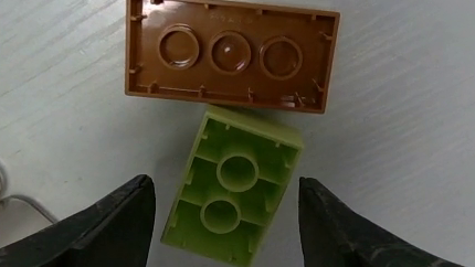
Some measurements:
> How far would the fingers have to move in a straight line to touch the green brick at pixel (x=244, y=156)?
Distance is 2.2 cm.
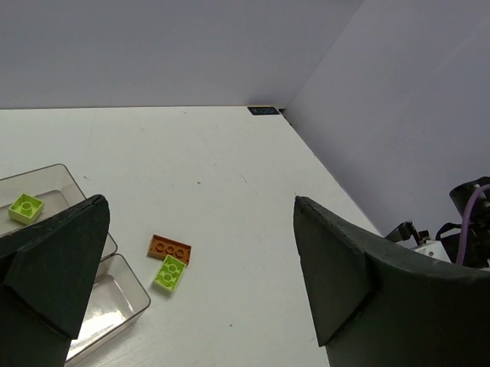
> How far would the fingers have to move in a straight line to touch the orange lego at pixel (x=162, y=247)?
Distance is 38.3 cm.
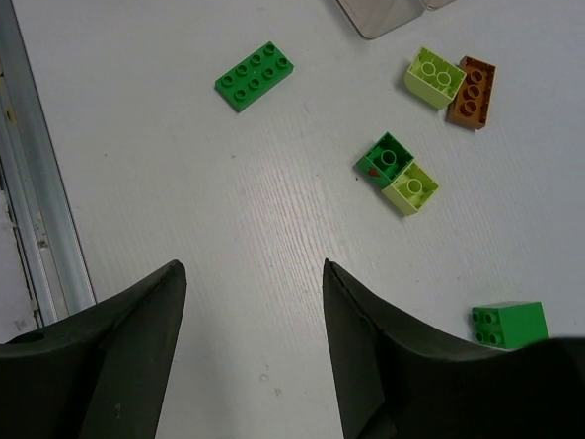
> How far would the fingers have to move in a straight line to touch the orange lego at pixel (x=470, y=106)?
Distance is 31.0 cm.
